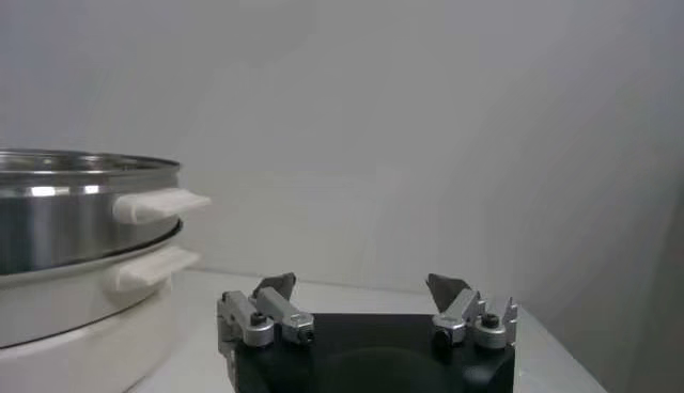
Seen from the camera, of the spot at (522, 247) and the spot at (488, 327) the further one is the spot at (522, 247).
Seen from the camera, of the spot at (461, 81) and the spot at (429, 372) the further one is the spot at (461, 81).
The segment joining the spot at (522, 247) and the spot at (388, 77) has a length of thirty-six centimetres.
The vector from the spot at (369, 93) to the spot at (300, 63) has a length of thirteen centimetres.
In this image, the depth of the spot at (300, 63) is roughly sixty-one centimetres.
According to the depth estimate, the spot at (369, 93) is fifty-nine centimetres from the camera.
